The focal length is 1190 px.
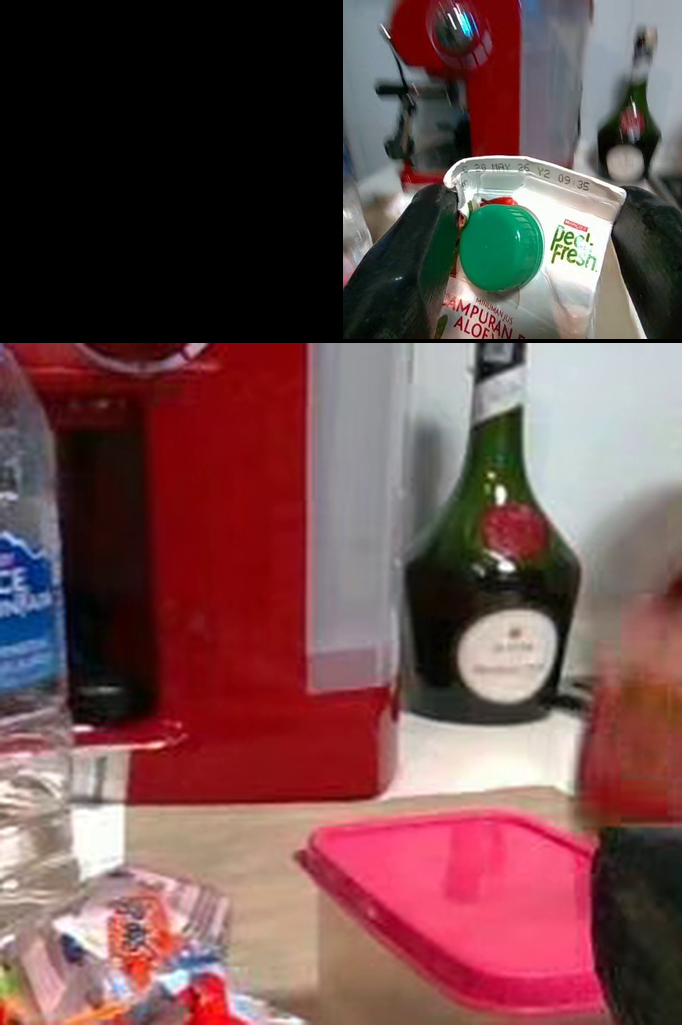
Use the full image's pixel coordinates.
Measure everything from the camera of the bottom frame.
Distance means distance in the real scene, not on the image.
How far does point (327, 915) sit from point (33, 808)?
90 mm

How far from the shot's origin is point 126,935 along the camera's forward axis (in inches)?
11.04

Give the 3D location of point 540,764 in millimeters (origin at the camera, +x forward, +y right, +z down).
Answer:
(624, 98, 42)

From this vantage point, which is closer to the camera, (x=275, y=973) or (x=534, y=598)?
(x=275, y=973)

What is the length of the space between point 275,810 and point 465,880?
10.58 inches

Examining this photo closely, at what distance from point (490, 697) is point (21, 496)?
42.5cm

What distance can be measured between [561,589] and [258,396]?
0.827 feet

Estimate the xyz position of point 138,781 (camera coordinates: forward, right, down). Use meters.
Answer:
(0.513, -0.089, 0.044)

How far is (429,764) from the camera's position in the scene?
0.620 m

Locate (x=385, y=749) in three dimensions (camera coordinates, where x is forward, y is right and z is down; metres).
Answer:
(0.564, 0.019, 0.032)

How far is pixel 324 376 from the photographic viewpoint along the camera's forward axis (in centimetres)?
51.4

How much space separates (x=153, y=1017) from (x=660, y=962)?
0.166m

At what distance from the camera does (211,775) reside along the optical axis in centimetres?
52.7

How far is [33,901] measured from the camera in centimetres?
32.2

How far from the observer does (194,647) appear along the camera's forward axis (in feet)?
1.700

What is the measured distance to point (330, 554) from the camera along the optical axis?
531mm

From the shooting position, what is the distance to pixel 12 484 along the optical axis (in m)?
0.297

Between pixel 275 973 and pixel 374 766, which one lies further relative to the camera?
pixel 374 766

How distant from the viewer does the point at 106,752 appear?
50.2 centimetres

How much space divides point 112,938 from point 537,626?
44.4cm
